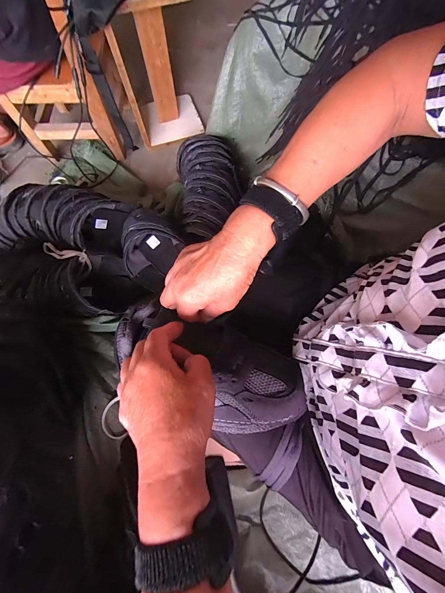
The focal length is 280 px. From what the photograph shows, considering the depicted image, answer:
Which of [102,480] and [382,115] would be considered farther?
[102,480]

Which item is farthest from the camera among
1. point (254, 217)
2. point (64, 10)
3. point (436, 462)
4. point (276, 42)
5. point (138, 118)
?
point (138, 118)

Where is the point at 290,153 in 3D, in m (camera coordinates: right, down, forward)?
(0.061, -0.129, 0.241)

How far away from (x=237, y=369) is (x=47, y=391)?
38.7cm

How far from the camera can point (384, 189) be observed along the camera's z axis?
573mm

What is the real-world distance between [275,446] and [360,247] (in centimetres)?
44.3

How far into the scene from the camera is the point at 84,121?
78.4cm

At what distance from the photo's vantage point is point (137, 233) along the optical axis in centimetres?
65.2

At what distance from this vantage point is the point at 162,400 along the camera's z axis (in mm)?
220

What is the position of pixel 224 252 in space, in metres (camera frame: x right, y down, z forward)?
(0.002, -0.042, 0.256)

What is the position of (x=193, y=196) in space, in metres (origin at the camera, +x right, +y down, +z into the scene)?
(-0.078, -0.267, 0.718)

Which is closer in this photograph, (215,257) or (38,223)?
(215,257)

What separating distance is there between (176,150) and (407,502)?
3.337 feet

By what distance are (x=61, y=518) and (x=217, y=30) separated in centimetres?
173.5

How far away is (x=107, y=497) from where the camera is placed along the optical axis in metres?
0.628

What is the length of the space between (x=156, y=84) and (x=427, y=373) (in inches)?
40.65

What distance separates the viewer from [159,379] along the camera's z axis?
0.228 m

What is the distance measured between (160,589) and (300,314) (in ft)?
0.925

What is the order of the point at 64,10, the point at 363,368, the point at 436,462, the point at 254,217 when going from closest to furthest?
1. the point at 436,462
2. the point at 363,368
3. the point at 254,217
4. the point at 64,10

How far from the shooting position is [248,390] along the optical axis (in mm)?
326

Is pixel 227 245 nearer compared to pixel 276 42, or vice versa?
pixel 227 245

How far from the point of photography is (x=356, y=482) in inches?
8.39

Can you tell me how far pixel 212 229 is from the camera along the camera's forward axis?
0.684 meters
